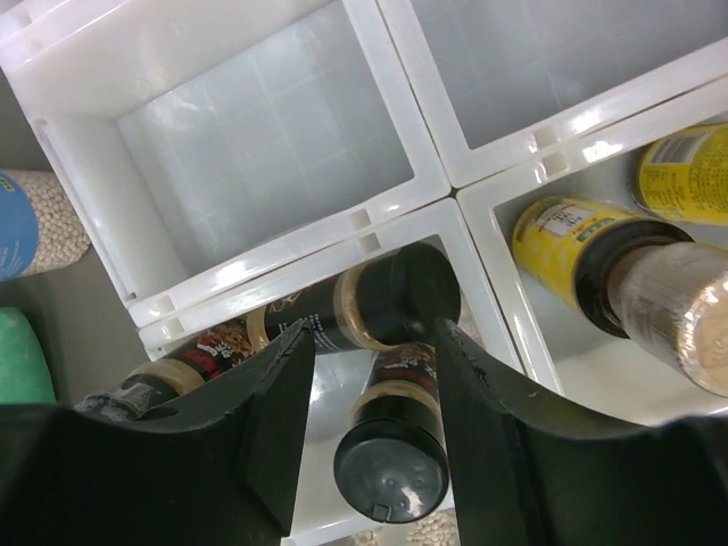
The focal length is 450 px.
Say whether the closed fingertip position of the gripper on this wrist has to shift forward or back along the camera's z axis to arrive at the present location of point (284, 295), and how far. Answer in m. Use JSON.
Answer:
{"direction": "forward", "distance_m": 0.025}

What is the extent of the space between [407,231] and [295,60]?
12.8 cm

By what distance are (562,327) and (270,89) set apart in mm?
202

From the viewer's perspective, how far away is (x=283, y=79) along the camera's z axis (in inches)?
9.18

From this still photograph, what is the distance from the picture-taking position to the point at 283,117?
9.34 inches

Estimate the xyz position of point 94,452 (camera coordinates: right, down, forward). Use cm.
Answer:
(-2.5, 1.6, 4.0)

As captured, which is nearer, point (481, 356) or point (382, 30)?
point (481, 356)

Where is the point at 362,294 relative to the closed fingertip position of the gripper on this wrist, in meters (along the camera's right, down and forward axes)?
(-0.004, -0.011, 0.023)

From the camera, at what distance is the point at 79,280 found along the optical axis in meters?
0.27

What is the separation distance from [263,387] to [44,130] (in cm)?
20.2

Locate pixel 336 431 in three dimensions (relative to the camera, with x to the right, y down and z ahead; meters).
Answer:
(-0.020, 0.096, 0.269)

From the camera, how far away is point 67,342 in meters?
0.28

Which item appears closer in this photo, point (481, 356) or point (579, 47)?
point (481, 356)

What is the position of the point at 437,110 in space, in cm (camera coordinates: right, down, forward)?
(2.4, -5.7, 15.5)

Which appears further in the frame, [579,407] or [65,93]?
[65,93]

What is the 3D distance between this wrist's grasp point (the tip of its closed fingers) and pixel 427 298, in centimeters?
2.5

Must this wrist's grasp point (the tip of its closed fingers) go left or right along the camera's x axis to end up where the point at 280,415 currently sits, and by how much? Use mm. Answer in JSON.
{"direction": "left", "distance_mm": 21}

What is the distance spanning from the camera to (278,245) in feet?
0.56

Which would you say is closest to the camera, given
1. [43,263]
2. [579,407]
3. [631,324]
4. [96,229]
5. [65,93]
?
[579,407]

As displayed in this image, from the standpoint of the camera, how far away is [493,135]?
0.23m

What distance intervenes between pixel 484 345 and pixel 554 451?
0.417ft

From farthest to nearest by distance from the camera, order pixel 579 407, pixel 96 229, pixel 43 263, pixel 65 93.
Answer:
pixel 43 263 > pixel 96 229 > pixel 65 93 > pixel 579 407

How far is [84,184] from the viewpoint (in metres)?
0.22

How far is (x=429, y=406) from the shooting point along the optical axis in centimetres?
17.2

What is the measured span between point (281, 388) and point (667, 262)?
0.09 meters

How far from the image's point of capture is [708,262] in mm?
92

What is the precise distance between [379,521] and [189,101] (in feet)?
0.74
